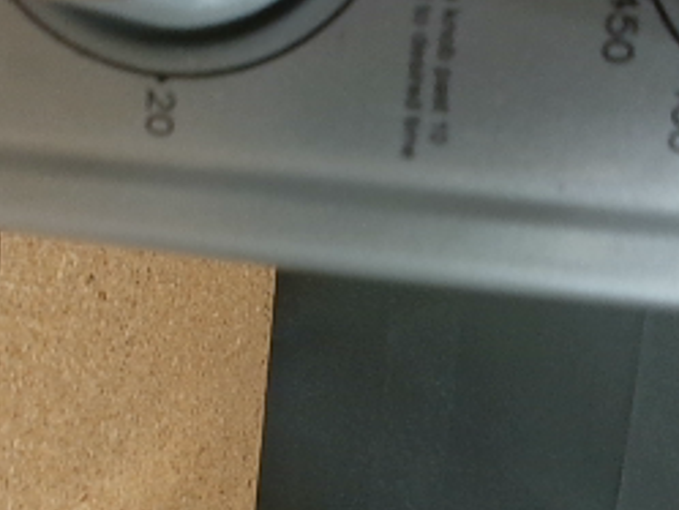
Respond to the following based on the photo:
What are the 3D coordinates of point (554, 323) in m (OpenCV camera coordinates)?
(0.108, 0.034, 0.416)

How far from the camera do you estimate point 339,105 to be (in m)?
0.075

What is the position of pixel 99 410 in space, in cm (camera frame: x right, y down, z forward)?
(-8.4, 5.5, 30.3)

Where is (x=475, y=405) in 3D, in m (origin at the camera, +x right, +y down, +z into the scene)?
(0.071, 0.078, 0.436)

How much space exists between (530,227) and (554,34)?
1.7cm

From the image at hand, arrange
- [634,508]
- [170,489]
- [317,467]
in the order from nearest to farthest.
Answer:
[170,489]
[634,508]
[317,467]

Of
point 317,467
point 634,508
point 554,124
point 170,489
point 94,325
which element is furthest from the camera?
point 317,467

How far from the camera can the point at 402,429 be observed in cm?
45.2

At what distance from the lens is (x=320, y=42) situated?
7.5 centimetres

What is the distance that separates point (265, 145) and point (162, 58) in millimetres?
13

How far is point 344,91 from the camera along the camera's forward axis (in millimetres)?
75

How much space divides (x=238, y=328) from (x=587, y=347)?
174 mm

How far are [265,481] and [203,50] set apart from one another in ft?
1.421

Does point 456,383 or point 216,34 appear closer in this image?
point 216,34

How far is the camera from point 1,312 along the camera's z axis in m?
0.244

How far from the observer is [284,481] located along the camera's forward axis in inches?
18.87

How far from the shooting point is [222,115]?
0.253 feet

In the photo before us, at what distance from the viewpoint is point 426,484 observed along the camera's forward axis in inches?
17.79

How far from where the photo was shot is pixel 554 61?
0.071 m

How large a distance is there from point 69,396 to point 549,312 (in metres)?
0.235

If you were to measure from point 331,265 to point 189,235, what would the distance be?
0.014m

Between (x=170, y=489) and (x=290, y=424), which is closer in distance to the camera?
(x=170, y=489)

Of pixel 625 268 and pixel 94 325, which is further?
pixel 94 325
